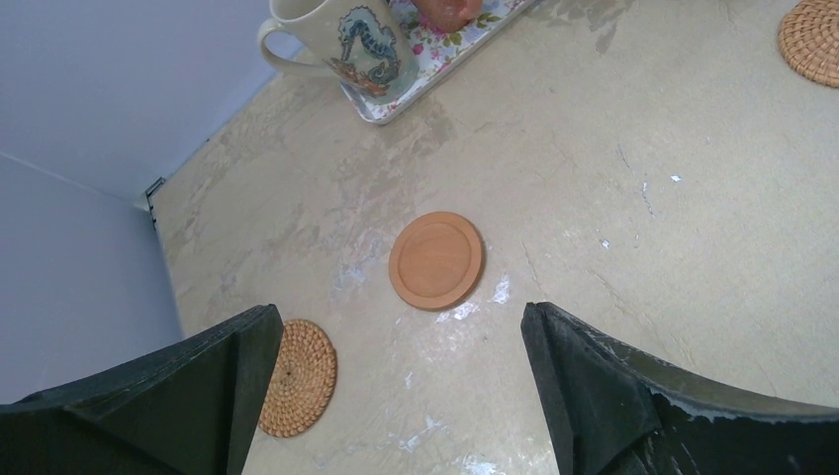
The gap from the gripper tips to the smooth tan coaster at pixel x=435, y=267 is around 23 cm.
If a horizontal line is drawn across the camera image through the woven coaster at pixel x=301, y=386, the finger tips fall above it.
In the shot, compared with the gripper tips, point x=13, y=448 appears lower.
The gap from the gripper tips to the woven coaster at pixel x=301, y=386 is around 29 cm.
